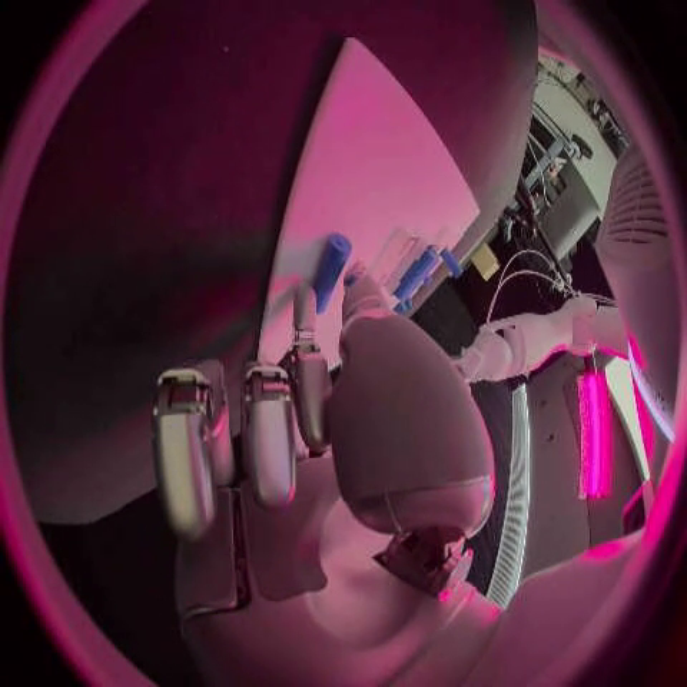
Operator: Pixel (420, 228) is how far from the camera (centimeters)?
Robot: Maybe 17.3 centimeters.
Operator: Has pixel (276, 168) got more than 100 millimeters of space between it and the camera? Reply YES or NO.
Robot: NO
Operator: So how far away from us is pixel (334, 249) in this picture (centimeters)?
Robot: Its depth is about 10.1 centimeters.
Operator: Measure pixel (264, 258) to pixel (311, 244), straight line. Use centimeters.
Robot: It's about 2.7 centimeters.
